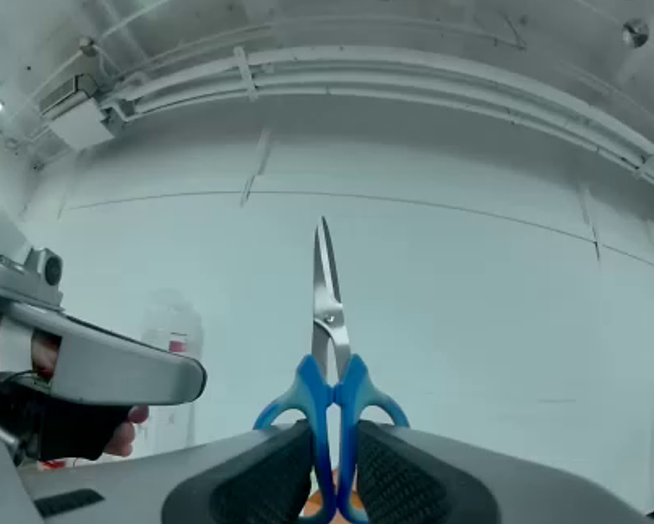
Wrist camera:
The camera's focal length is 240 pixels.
<question>Can you tell if pixel <500, 279> is closer to the camera than pixel <169, 174>? Return a boolean.</question>
<answer>True</answer>
<question>Work out how far pixel <221, 167> is from the camera's viewpoint. Answer in m. Leave out the unit.</question>
<answer>1.74</answer>
<question>How far is it from pixel <111, 239> over to pixel <169, 174>, in m? Leave out the unit.</question>
<answer>0.71</answer>
